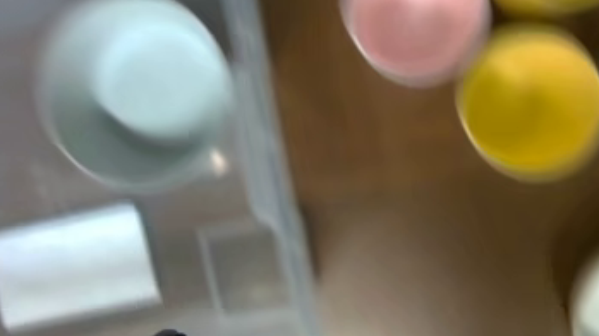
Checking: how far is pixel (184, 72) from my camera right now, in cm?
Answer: That's 39.3 cm.
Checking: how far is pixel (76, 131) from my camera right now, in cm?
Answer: That's 37.6 cm.
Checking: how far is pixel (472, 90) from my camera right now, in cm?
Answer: That's 31.5 cm.
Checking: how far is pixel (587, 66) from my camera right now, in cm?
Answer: That's 28.6 cm.
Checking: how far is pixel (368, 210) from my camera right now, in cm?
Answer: That's 39.2 cm.
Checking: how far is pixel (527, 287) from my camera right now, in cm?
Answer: That's 37.7 cm.
